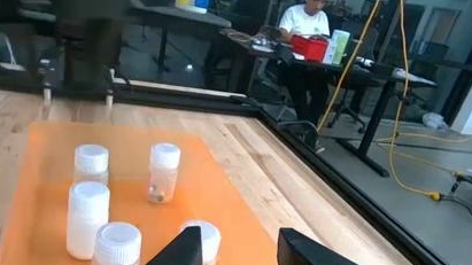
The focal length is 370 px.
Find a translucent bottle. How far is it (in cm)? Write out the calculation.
Pixel: (163, 153)
Opposite edges: (160, 202), (166, 143)
Size in pixels = √((166 - 160)² + (202 - 143)²) = 59 px
Actual size ≈ 6.6 cm
Depth = focal length · actual size / size in pixels = 370 · 6.6 / 59 = 41.4 cm
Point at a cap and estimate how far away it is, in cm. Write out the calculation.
Pixel: (117, 250)
Opposite edges: (95, 246), (140, 246)
Size in pixels = 140 - 95 = 45 px
Actual size ≈ 3.0 cm
Depth = focal length · actual size / size in pixels = 370 · 3.0 / 45 = 24.7 cm
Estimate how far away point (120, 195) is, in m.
0.422
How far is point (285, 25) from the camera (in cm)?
279.9
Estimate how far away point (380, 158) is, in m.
3.270
